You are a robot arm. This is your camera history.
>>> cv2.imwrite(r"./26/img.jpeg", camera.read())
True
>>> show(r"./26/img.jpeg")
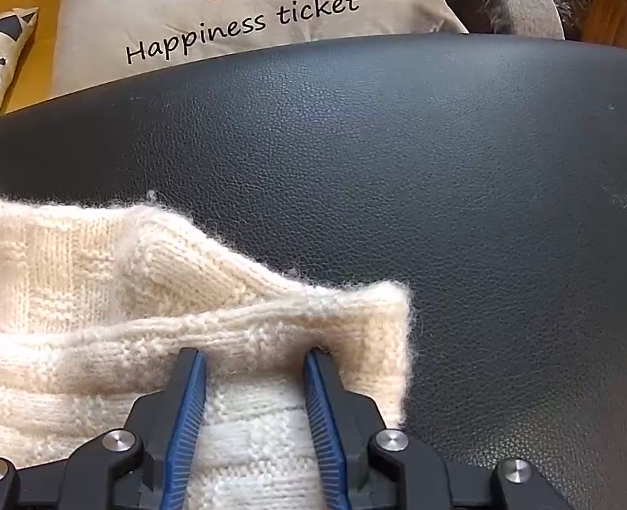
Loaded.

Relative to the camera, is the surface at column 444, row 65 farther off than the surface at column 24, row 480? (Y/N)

Y

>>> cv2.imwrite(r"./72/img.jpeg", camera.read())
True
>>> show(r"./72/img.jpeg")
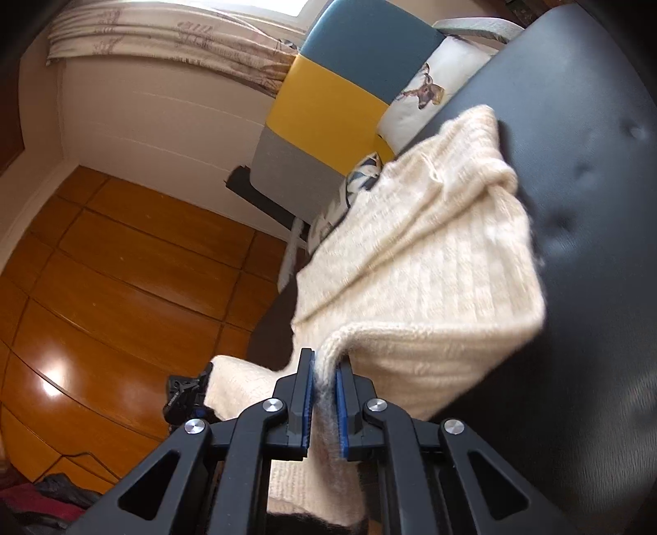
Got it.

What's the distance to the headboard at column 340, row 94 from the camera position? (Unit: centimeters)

Roughly 75.3 centimetres

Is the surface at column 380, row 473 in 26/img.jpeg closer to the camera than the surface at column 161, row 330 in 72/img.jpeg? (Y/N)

Y

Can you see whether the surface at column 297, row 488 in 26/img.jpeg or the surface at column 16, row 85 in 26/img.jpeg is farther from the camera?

The surface at column 16, row 85 in 26/img.jpeg

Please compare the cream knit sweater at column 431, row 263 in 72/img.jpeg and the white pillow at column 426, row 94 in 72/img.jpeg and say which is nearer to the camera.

The cream knit sweater

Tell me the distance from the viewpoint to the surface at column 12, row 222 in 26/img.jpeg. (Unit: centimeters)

Roughly 14.3 centimetres

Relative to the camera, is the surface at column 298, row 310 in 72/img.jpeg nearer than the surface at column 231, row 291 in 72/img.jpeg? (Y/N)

Y

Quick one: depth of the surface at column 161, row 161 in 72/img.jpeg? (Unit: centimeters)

Roughly 130.0 centimetres

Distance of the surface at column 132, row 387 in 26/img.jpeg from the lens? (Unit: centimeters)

Roughly 11.9 centimetres

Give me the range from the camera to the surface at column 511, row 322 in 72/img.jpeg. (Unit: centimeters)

Roughly 12.3 centimetres

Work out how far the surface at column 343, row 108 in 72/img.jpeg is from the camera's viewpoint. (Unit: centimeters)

Roughly 79.3 centimetres

